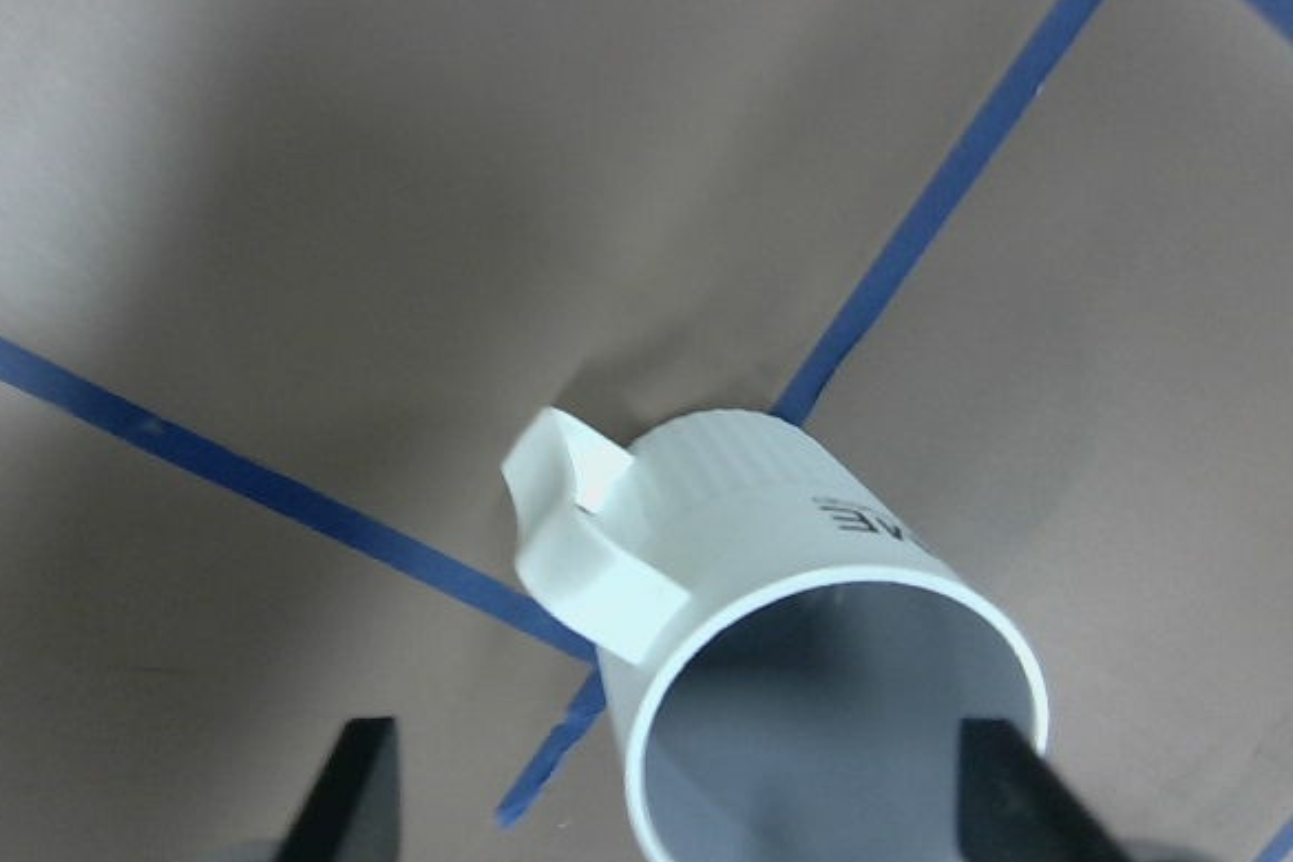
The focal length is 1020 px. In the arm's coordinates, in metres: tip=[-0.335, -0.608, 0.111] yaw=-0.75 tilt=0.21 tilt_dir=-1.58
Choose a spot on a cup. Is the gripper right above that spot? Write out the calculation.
Cup: at (838, 730)
Where the gripper would land: (643, 675)
Gap right in the picture ≈ 0.057 m
Gap up in the picture ≈ -0.049 m
Picture right, in the arm's axes = (cos(yaw), sin(yaw)) = (cos(-0.75), sin(-0.75)) = (0.732, -0.682)
Picture up, in the arm's axes = (-sin(yaw), cos(yaw)) = (0.682, 0.732)
Move = gap right * picture right + gap up * picture up = 0.057 * (0.732, -0.682) + (-0.049) * (0.682, 0.732) = (0.008, -0.075) m
Target = tip + move = (-0.335, -0.608) + (0.008, -0.075) = (-0.327, -0.683) m
Distance to move = sqrt(0.008^2 + (-0.075)^2) = 0.075 m
Lined up (within 0.02 m)? 0.075 >= 0.02, so no
